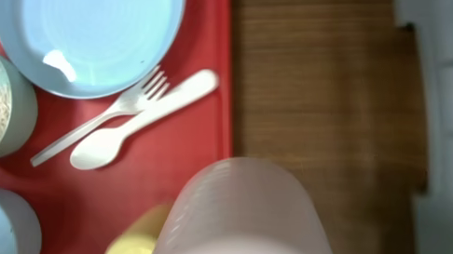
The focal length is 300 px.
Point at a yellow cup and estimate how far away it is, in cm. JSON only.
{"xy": [134, 244], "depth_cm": 20.7}
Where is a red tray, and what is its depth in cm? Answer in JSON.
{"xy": [87, 202], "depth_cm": 30.0}
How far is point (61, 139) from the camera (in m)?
0.30
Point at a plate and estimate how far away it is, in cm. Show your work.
Position in the image: (85, 43)
Edge pixels: (3, 47), (169, 47)
Apparent size = 169 - 3 = 166 px
Real size: about 15.9 cm
Distance from the camera = focal length * real size / apparent size = 300 * 15.9 / 166 = 28.7 cm
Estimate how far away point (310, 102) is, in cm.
28.1
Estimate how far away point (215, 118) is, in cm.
28.5
